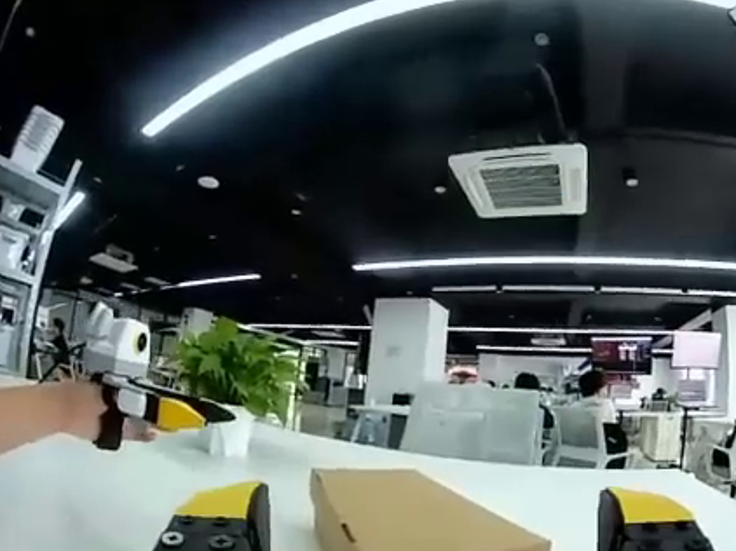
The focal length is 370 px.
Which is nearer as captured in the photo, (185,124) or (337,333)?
(185,124)

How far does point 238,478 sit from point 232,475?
21 millimetres

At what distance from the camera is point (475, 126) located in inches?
93.80

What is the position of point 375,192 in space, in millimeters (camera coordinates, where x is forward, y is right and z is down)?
(3318, 60, -762)

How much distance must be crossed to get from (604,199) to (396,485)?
3258 mm

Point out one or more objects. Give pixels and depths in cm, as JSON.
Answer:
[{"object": "potted green plant", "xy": [239, 375], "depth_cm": 79.5}]

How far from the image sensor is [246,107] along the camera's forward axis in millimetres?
2445

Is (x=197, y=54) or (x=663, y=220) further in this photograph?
(x=663, y=220)

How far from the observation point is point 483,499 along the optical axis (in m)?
0.581

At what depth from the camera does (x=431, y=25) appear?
171.7cm

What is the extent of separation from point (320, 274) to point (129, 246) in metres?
3.065

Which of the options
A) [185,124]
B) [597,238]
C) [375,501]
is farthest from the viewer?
[597,238]

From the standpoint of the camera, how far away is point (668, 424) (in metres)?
3.322

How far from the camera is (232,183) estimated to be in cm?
335.2

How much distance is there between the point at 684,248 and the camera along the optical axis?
117.89 inches

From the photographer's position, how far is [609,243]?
3.318 meters

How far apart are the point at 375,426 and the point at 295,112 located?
329.7cm

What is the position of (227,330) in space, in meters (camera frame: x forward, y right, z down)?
(0.823, -0.337, 0.120)
